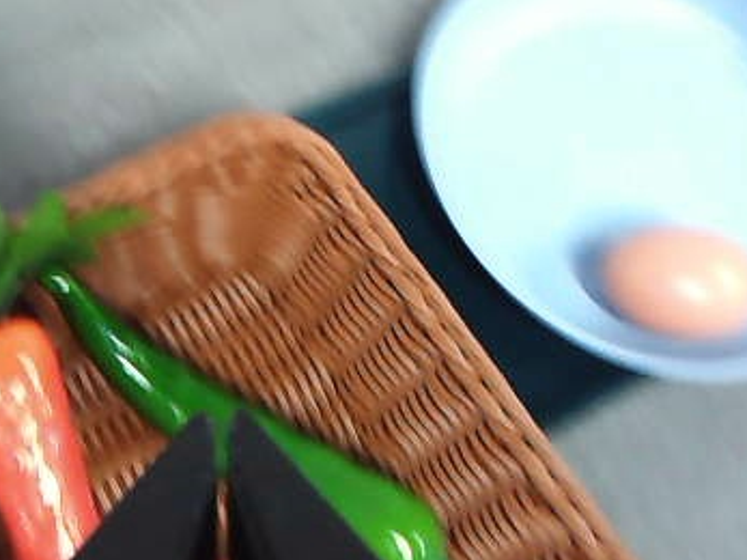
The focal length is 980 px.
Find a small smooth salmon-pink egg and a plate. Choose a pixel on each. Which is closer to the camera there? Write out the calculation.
Small smooth salmon-pink egg: pixel (687, 283), depth ≈ 37.9 cm
Plate: pixel (610, 85), depth ≈ 45.9 cm
Compare the depths: 37.9 < 45.9
Answer: small smooth salmon-pink egg
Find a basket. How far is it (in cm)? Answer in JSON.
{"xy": [265, 268], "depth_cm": 39.0}
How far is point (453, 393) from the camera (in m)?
0.336
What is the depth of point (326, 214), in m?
0.360
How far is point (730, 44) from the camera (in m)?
0.462
